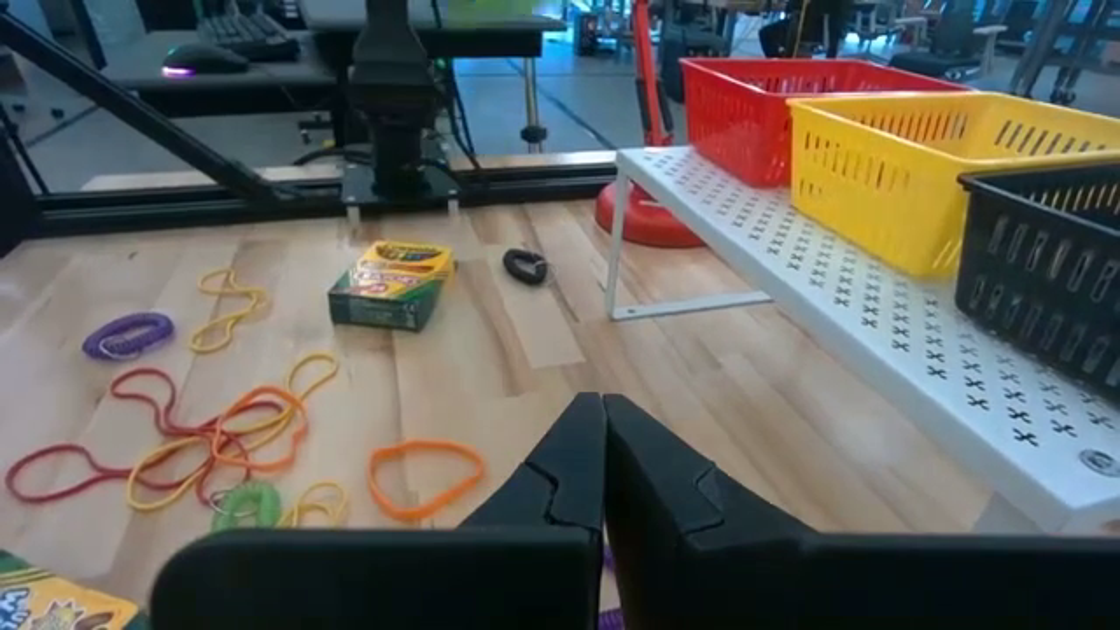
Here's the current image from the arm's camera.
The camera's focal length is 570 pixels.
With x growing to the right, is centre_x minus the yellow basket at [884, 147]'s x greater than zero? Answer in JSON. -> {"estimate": "no"}
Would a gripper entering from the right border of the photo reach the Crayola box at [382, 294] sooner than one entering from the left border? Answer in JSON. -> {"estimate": "no"}
